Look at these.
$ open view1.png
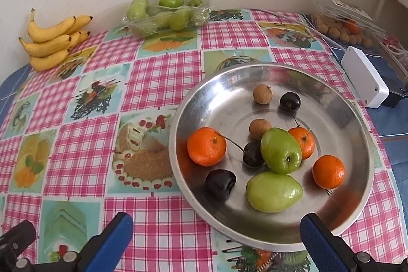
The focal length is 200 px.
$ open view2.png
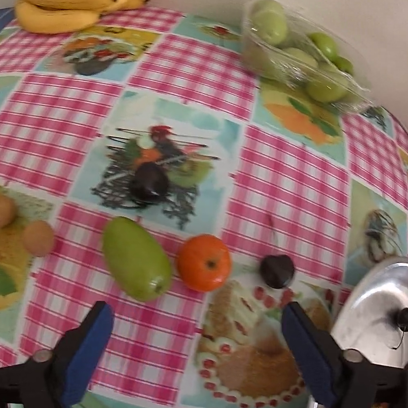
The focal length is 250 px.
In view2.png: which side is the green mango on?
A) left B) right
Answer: A)
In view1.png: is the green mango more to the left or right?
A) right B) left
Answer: A)
